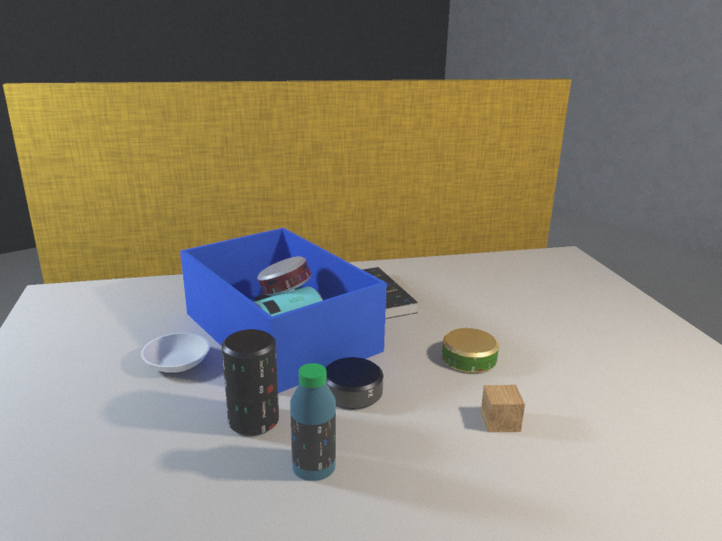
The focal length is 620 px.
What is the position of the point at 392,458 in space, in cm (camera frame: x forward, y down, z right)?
(74.9, 22.8, 3.8)

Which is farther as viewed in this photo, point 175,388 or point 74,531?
point 175,388

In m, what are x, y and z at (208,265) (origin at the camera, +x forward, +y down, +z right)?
(1.069, -0.009, -0.263)

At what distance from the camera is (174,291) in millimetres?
1163

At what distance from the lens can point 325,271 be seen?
1051 millimetres

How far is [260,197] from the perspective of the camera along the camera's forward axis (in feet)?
4.44

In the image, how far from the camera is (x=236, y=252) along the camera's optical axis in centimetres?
109.3

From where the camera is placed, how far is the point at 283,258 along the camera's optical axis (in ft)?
3.80

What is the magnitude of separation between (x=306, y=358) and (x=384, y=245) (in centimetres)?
63.1

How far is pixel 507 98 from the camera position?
54.73 inches

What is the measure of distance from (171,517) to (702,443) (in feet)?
2.14

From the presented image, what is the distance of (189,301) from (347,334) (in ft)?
1.02

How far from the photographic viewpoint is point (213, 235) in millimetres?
1365

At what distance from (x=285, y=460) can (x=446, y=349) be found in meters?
0.31

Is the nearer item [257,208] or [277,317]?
[277,317]

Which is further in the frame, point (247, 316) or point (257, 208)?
point (257, 208)

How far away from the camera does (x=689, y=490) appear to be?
709 mm
